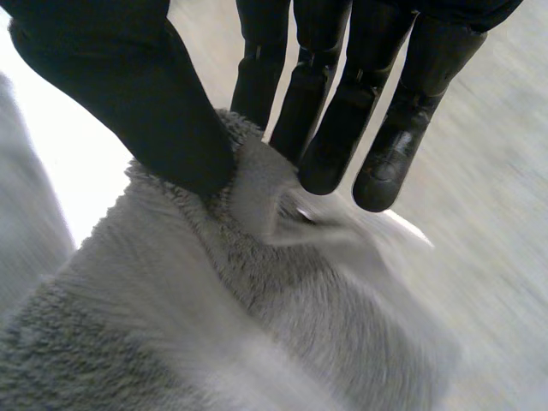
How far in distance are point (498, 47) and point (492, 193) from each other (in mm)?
224

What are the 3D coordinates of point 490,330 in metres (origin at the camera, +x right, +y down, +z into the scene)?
(0.299, 0.174, 0.455)

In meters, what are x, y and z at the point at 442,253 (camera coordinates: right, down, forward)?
(0.252, 0.074, 0.493)

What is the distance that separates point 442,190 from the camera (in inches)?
19.92

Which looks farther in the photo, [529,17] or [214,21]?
[214,21]

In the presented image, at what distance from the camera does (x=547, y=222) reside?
0.446 metres

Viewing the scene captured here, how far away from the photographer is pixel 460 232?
0.488m

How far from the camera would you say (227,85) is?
27.98 inches

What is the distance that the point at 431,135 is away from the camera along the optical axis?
1.719 ft

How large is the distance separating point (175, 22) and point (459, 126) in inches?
26.65

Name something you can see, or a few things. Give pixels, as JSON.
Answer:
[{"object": "towel", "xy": [215, 318]}]

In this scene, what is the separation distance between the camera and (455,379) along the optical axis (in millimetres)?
463

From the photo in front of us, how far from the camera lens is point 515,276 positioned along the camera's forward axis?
45.2cm

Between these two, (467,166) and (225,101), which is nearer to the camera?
(467,166)

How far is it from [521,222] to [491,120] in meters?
0.153

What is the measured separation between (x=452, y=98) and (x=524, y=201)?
0.183 meters

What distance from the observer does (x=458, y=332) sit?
47.0cm
